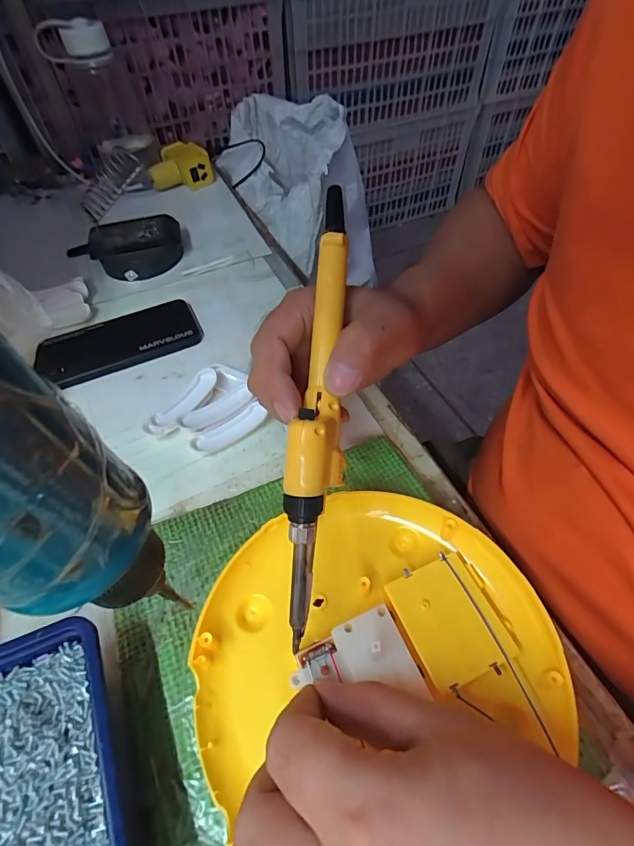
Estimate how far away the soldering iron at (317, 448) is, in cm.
21.1
